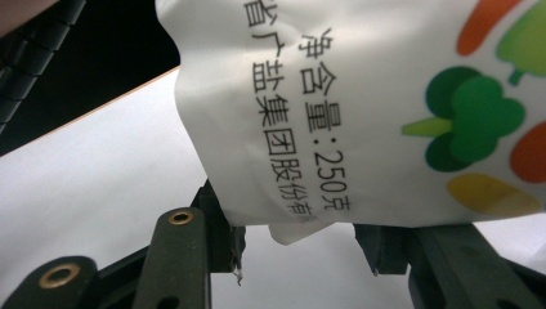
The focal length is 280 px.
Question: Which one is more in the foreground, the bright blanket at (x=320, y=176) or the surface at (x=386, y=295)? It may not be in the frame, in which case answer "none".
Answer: none

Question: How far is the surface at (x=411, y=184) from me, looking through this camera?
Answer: Around 6.1 centimeters

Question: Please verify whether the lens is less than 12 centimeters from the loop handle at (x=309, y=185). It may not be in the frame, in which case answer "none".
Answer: none

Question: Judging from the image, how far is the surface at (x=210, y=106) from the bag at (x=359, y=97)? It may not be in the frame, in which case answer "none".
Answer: Around 3.1 centimeters

